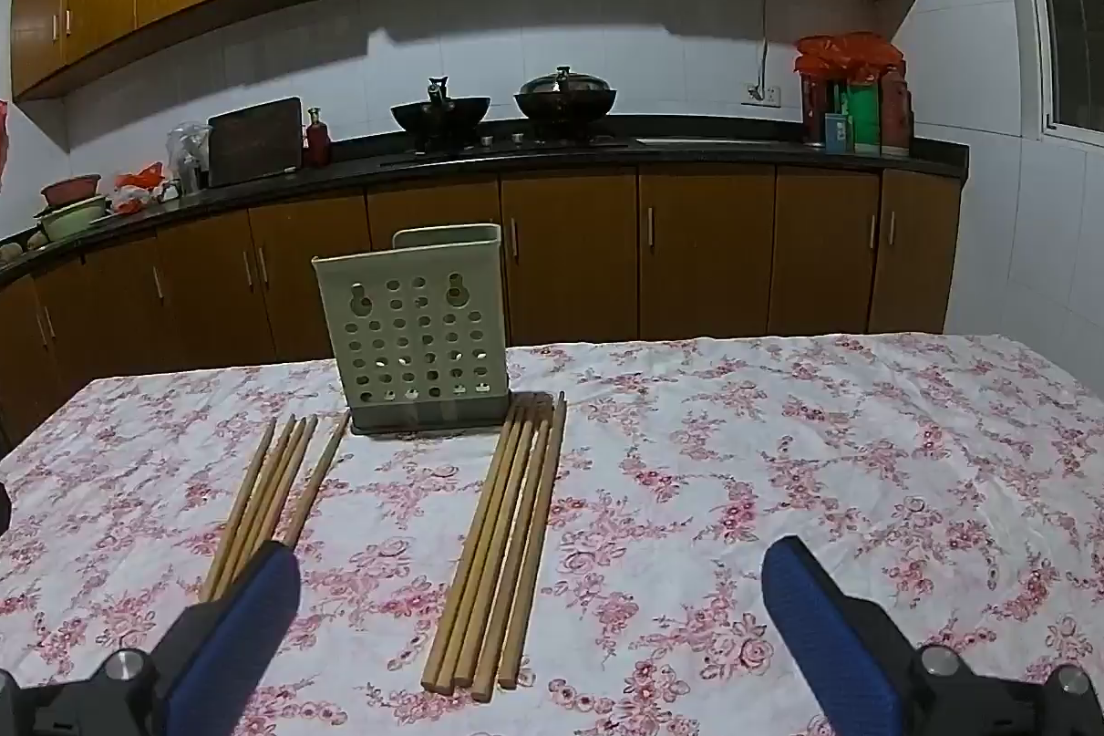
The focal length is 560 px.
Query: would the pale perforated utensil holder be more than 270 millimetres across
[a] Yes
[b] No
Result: b
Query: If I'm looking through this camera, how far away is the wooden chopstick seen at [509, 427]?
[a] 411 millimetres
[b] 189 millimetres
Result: a
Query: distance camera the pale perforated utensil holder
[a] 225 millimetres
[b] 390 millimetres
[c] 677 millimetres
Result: b
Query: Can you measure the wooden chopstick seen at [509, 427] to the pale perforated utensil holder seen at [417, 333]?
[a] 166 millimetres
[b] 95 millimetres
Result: b
